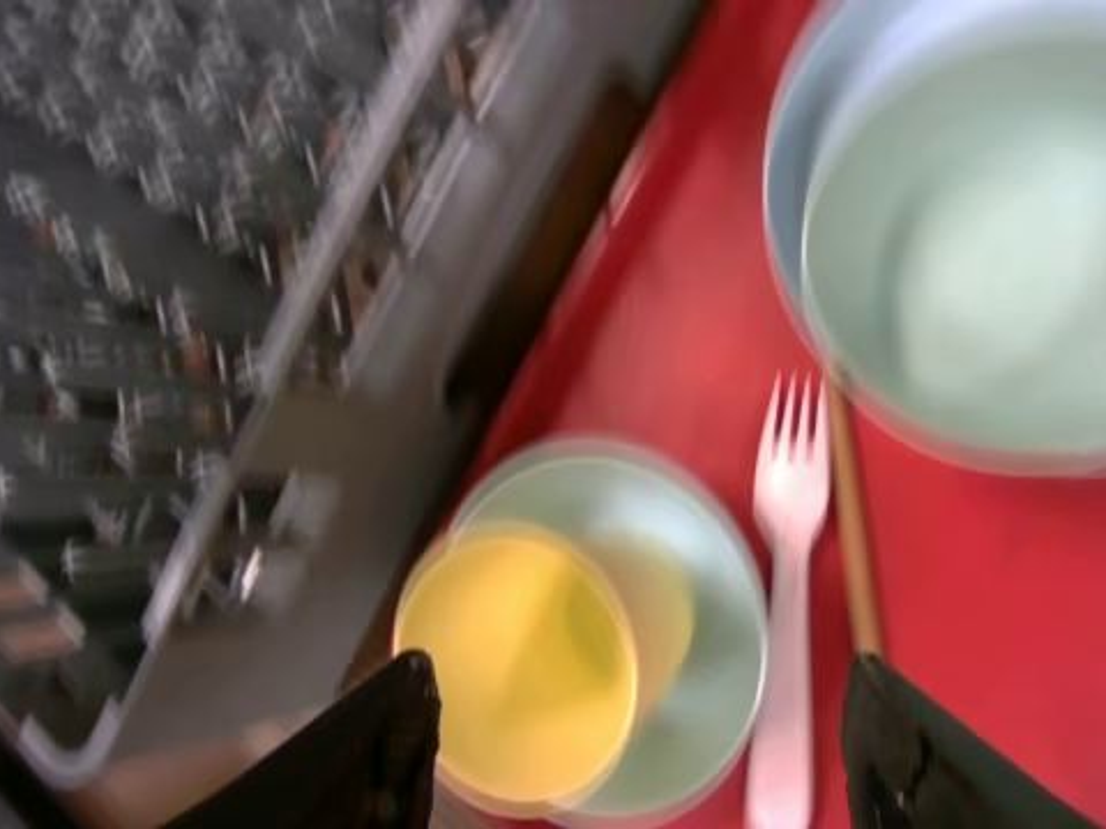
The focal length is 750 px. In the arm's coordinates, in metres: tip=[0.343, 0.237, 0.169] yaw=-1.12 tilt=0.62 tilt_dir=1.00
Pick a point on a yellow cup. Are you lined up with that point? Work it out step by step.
Yellow cup: pixel (514, 618)
Spot straight below the gripper: (815, 557)
Gap right in the image ≈ -0.074 m
Gap up in the image ≈ -0.013 m
Image right, in the arm's axes = (cos(yaw), sin(yaw)) = (cos(-1.12), sin(-1.12)) = (0.436, -0.900)
Image up, in the arm's axes = (-sin(yaw), cos(yaw)) = (0.900, 0.436)
Move = gap right × image right + gap up × image up = -0.074 × (0.436, -0.900) + (-0.013) × (0.900, 0.436) = (-0.044, 0.061) m
New position = tip + move = (0.343, 0.237) + (-0.044, 0.061) = (0.299, 0.298) m
Distance to move = √((-0.044)² + 0.061²) = 0.075 m
Lined up (within 0.02 m)? 0.075 ≥ 0.02, so no
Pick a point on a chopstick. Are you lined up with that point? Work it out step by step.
Chopstick: pixel (842, 424)
Spot straight below the gripper: (815, 557)
Gap right in the image ≈ 0.011 m
Gap up in the image ≈ 0.045 m
Image right, in the arm's axes = (cos(yaw), sin(yaw)) = (cos(-1.12), sin(-1.12)) = (0.436, -0.900)
Image up, in the arm's axes = (-sin(yaw), cos(yaw)) = (0.900, 0.436)
Move = gap right × image right + gap up × image up = 0.011 × (0.436, -0.900) + 0.045 × (0.900, 0.436) = (0.045, 0.010) m
New position = tip + move = (0.343, 0.237) + (0.045, 0.010) = (0.388, 0.247) m
Distance to move = √(0.045² + 0.010²) = 0.046 m
Lined up (within 0.02 m)? 0.046 ≥ 0.02, so no
